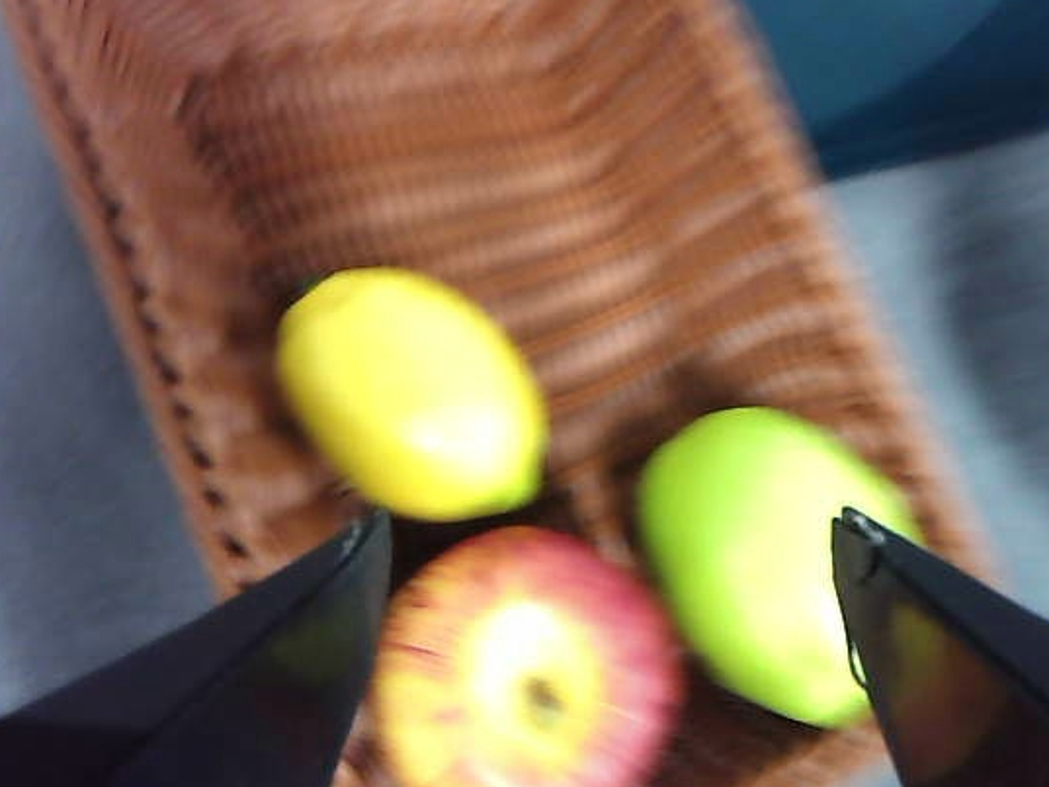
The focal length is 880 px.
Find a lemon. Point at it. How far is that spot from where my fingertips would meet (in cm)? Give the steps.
Where the fingertips would meet: pixel (621, 573), depth: about 12.3 cm
Lemon: pixel (411, 393), depth: about 22.9 cm
Ahead = object depth - fingertip depth = 22.9 - 12.3 = 10.6 cm
Right of the fingertips: about -5.4 cm
Down from the fingertips: about -2.1 cm
Total distance = sqrt(ahead^2 + right^2 + down^2) = sqrt(10.6^2 + (-5.4)^2 + (-2.1)^2) = 12.1 cm
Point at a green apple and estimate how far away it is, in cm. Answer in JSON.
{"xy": [755, 553], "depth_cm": 23.1}
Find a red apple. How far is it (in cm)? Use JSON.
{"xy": [528, 674], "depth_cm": 20.7}
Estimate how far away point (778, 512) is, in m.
0.23
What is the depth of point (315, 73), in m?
0.30
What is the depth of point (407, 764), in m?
0.20
